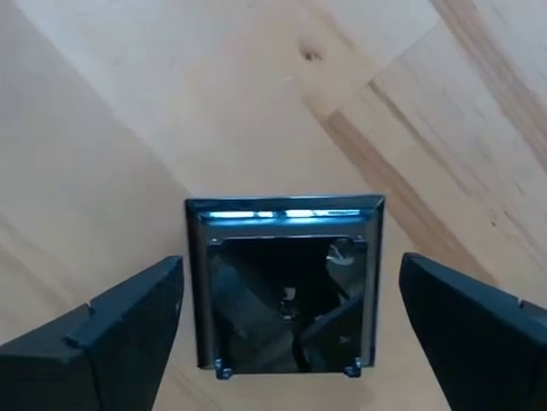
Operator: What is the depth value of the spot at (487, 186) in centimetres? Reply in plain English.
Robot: In camera coordinates, the spot at (487, 186) has a depth of 12.1 centimeters.
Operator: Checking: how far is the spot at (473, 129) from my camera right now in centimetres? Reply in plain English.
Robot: The distance from the camera to the spot at (473, 129) is 11.6 centimeters.
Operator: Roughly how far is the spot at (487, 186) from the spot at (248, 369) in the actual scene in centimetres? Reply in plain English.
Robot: Between the spot at (487, 186) and the spot at (248, 369), the distance is 9.8 centimeters.
